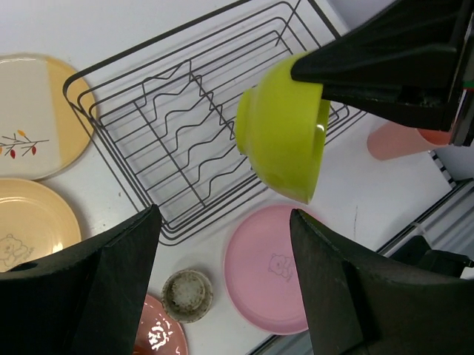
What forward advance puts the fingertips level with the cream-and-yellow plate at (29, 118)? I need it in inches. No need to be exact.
Approximately 10in.

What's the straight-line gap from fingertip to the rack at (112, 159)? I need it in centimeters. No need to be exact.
Distance is 37cm.

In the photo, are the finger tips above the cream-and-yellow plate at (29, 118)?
No.

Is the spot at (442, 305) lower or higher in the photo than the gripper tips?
The spot at (442, 305) is lower in the photo.

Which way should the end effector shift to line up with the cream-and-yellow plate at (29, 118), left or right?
Pretty sure it's left.

